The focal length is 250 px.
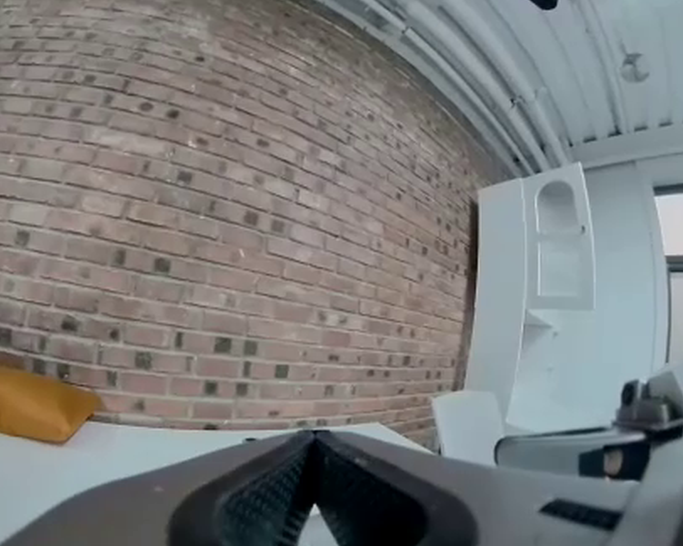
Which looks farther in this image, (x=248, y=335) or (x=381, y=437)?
(x=381, y=437)

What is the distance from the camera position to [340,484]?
7.4cm

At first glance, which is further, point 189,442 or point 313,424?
point 313,424

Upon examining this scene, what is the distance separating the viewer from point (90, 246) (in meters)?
0.417

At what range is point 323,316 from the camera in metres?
0.765

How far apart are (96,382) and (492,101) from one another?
7.382 ft

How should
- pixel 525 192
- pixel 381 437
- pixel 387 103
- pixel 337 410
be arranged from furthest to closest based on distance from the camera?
pixel 525 192, pixel 387 103, pixel 337 410, pixel 381 437

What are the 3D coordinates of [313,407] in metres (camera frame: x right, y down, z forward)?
(-0.079, 0.418, 0.714)

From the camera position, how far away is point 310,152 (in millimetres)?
794

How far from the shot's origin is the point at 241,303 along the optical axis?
62.1 centimetres

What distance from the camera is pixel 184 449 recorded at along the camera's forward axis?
399 millimetres

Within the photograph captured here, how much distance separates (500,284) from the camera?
1129mm

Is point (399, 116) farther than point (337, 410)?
Yes

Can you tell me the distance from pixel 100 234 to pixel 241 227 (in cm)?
35.2

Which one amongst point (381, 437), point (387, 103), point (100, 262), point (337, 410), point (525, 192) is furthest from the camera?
point (525, 192)

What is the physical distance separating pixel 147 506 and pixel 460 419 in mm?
935

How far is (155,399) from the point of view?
462mm

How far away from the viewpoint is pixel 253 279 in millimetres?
646

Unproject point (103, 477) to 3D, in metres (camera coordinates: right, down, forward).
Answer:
(-0.385, 0.331, 0.222)

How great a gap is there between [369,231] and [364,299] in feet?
0.802

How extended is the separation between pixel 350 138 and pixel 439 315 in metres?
0.823

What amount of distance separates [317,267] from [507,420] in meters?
1.018

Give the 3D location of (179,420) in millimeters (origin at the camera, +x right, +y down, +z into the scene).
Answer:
(-400, 365, 484)
